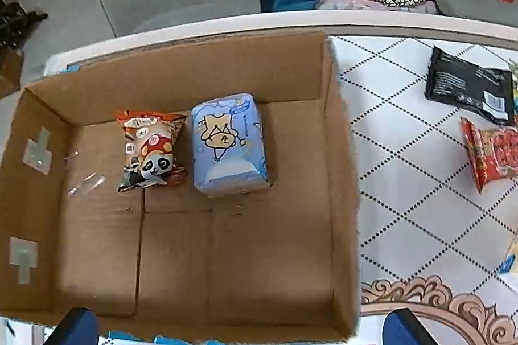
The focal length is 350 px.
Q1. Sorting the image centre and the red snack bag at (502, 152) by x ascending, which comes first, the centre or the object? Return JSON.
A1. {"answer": "the centre"}

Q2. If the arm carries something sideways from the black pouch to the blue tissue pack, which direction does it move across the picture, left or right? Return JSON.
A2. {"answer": "left"}

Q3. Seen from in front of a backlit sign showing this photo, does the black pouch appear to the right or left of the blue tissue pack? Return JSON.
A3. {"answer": "right"}

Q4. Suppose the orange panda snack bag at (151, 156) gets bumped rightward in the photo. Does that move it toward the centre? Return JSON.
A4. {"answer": "yes"}

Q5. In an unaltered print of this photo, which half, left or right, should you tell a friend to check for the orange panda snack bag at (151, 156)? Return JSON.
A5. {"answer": "left"}

